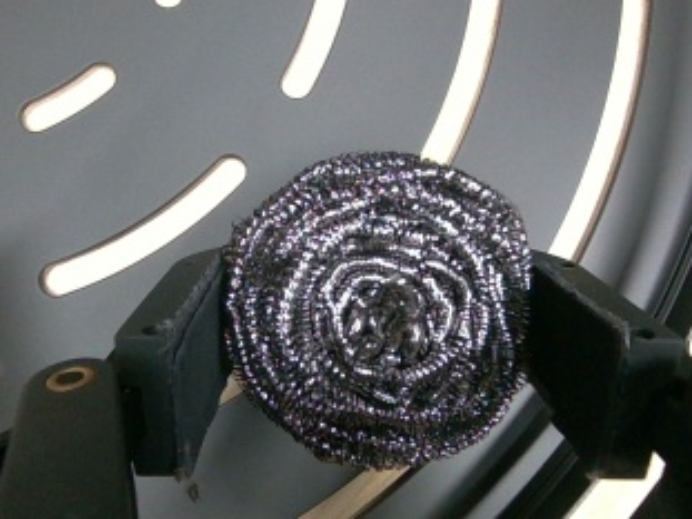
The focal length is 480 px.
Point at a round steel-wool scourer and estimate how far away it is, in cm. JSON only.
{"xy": [377, 257], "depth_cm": 7.9}
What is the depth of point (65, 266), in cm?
11.9
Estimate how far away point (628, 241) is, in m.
0.124
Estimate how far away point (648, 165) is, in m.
0.126
